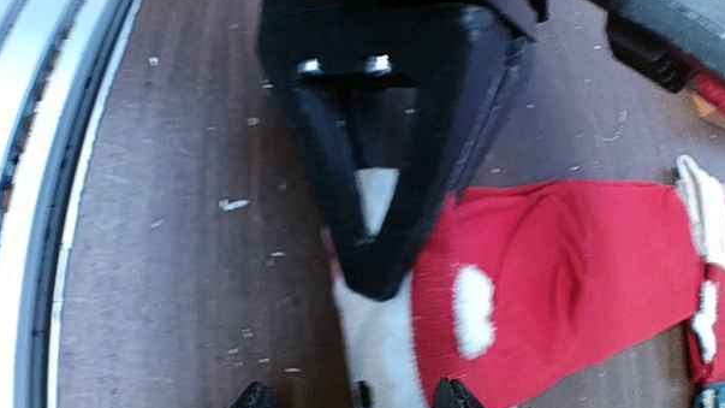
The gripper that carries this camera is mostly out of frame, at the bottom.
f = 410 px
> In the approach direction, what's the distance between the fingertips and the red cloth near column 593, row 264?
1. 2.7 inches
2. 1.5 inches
1.
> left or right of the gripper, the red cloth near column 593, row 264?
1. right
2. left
1.
